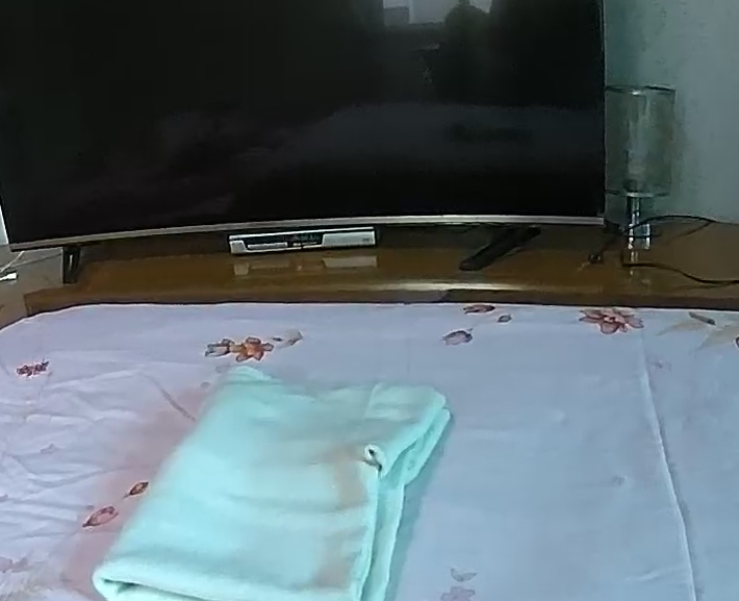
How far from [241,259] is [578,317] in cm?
77.0

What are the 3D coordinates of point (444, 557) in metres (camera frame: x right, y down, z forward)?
(0.047, 0.163, 0.473)

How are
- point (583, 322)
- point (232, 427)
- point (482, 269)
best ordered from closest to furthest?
point (232, 427) → point (583, 322) → point (482, 269)

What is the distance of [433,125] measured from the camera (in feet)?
4.17

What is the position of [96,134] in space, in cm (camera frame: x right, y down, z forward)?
(-52.5, -33.3, 141.4)

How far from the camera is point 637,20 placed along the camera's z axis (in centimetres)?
134.3

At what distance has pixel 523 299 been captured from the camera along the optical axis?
3.809 ft

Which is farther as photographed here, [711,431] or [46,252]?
[46,252]

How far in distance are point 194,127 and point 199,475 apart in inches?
38.20

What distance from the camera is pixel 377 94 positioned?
1278 mm

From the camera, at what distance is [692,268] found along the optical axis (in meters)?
1.20

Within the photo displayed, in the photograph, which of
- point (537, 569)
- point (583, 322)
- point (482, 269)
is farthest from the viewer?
point (482, 269)

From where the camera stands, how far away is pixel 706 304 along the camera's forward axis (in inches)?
42.51

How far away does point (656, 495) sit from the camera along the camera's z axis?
0.51 metres

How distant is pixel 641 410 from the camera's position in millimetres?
630

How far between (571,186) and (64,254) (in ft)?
3.29

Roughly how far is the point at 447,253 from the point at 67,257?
30.50 inches

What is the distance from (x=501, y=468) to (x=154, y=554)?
261mm

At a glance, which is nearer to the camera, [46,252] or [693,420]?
[693,420]

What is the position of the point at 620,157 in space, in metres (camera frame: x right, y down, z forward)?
(0.445, -0.269, 1.338)

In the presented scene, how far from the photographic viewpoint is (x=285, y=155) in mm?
1354

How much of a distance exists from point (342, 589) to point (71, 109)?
125.2cm
